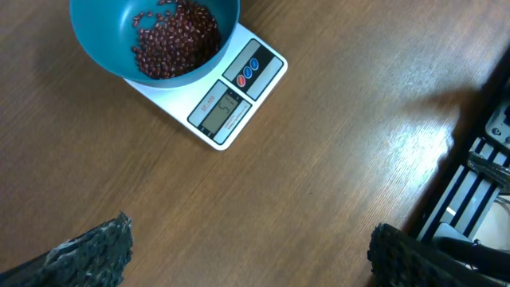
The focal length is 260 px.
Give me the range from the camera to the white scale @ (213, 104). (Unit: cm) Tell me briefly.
About 33.0 cm from the camera.

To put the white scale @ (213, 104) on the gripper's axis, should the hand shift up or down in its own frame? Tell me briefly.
The gripper should go down.

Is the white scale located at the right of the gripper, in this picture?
No.

